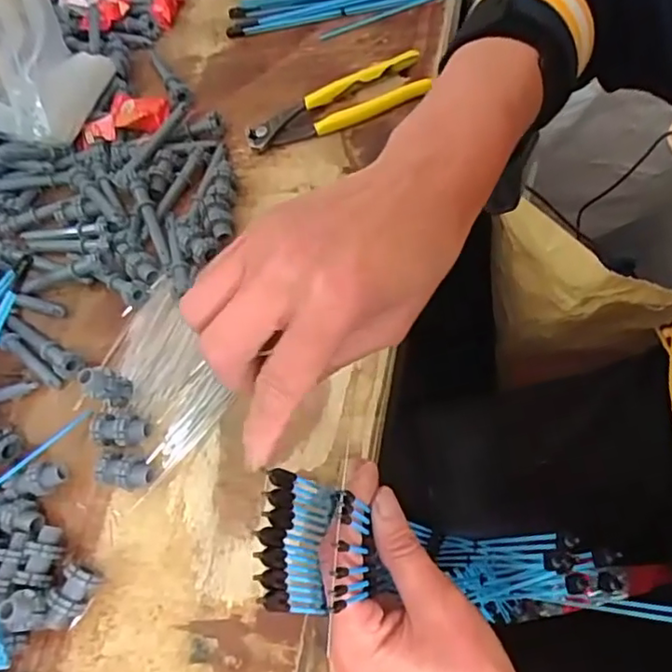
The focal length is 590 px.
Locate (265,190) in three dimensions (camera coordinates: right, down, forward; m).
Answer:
(-0.058, -0.123, 0.518)

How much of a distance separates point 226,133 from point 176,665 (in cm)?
43.3

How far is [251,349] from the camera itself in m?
0.23

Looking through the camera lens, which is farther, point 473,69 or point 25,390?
point 25,390

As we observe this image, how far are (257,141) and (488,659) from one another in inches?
17.21

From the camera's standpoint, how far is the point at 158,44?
0.64m

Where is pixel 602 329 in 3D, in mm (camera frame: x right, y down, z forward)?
(266, -6, 561)

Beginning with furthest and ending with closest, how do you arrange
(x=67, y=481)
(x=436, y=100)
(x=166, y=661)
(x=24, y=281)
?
1. (x=24, y=281)
2. (x=67, y=481)
3. (x=166, y=661)
4. (x=436, y=100)

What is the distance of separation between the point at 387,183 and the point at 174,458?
0.27 meters

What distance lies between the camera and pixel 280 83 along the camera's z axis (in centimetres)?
56.9

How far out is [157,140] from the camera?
0.56m

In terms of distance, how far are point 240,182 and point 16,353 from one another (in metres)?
0.23

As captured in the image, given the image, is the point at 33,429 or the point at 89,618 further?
the point at 33,429

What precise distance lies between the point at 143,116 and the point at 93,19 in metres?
0.15

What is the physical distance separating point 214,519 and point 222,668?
0.297 ft

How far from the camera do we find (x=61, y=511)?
43.7cm

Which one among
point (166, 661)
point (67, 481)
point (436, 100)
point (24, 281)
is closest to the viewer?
point (436, 100)

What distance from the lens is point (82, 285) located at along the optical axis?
52.3 cm

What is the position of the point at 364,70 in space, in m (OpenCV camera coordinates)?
(0.029, -0.235, 0.532)

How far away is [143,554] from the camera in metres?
0.41

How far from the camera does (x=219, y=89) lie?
0.59 metres

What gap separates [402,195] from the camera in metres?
0.25

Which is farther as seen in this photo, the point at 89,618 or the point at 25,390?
the point at 25,390
